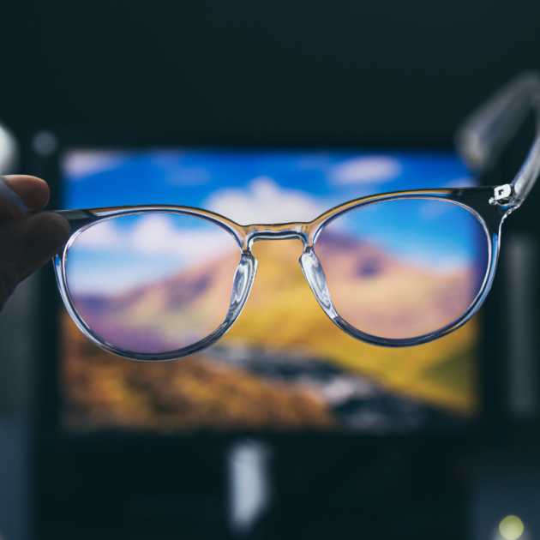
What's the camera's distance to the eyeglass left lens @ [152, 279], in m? about 0.186 meters
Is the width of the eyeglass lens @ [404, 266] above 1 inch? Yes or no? yes
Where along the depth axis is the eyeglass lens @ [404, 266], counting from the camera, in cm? about 18.7 centimeters
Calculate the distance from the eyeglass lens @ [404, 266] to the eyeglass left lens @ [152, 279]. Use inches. about 2.9 inches
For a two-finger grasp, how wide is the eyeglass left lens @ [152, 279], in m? about 0.048 meters
